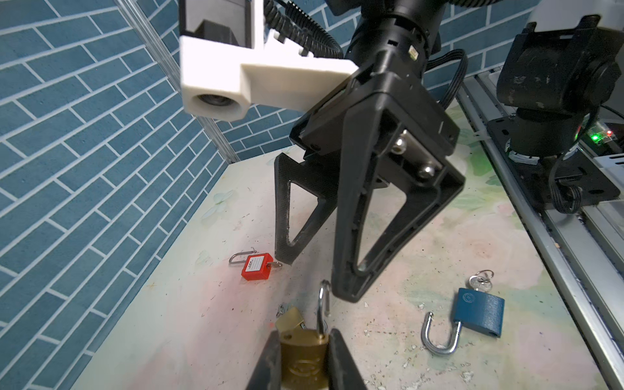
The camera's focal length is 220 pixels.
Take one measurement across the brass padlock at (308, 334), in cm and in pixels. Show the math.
Real size ≈ 2.1 cm
Edge pixels: (280, 334), (328, 335)
Size in the image = √((328 - 280)² + (335 - 334)²) = 48 px
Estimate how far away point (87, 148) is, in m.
0.481
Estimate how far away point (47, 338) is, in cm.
40.0
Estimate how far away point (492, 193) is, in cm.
30.9
